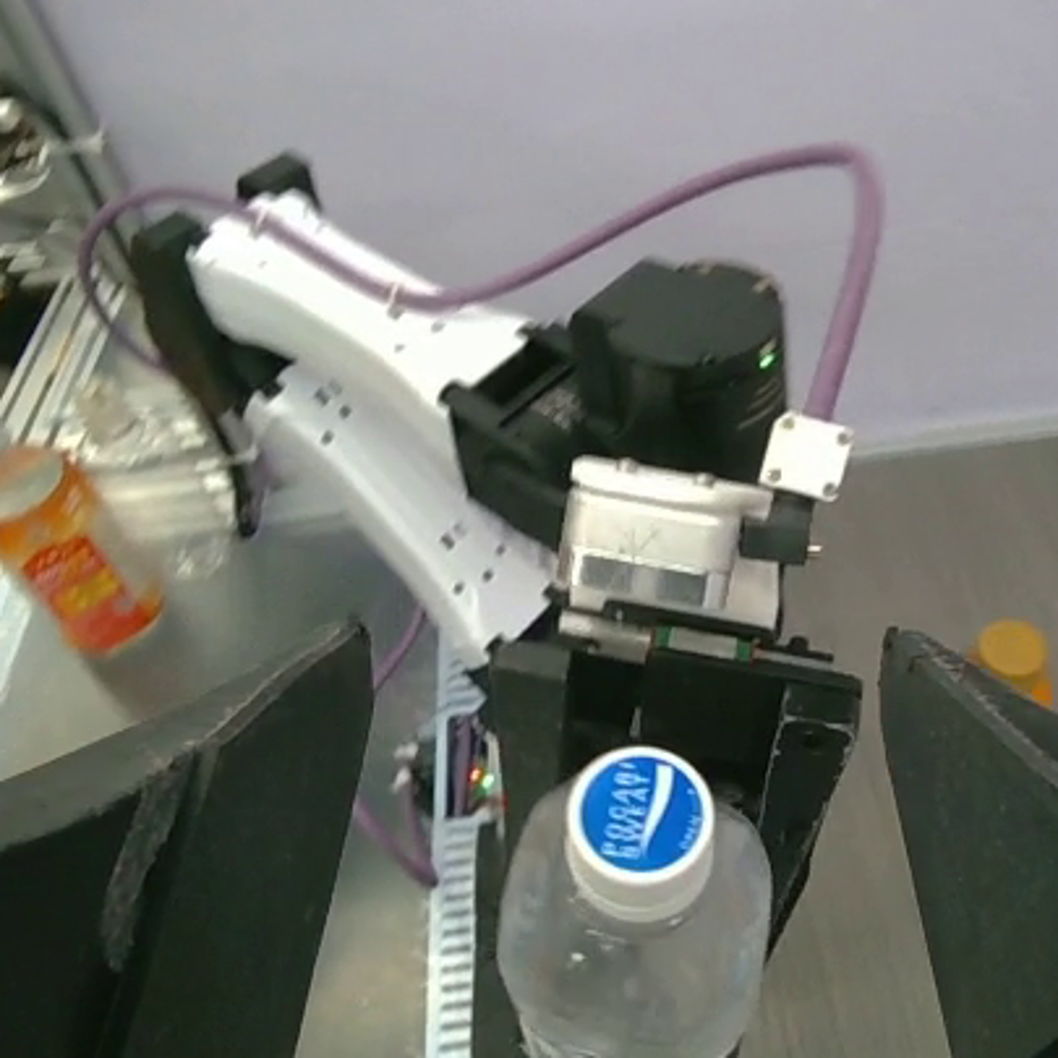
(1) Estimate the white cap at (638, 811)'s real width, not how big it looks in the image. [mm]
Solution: approximately 28 millimetres
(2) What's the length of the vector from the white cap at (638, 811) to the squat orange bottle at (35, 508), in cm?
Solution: approximately 63.3 centimetres
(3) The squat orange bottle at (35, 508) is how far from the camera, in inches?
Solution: approximately 26.8 inches
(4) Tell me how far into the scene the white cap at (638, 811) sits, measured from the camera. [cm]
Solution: approximately 19.9 centimetres
